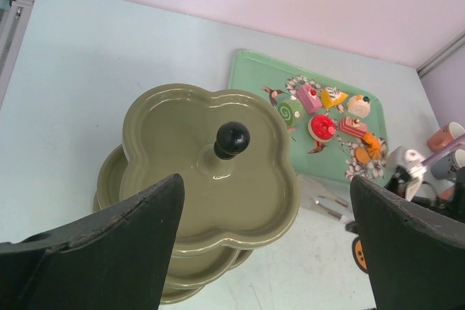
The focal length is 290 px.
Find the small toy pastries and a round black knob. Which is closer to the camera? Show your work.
Small toy pastries: at (322, 127), depth ≈ 70.3 cm
Round black knob: at (232, 138), depth ≈ 25.1 cm
Depths: 25.1 < 70.3
Answer: round black knob
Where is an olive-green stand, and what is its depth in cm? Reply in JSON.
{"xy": [183, 125], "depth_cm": 31.2}
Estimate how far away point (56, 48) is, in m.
0.57
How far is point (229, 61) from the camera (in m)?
0.72
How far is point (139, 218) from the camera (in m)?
0.10
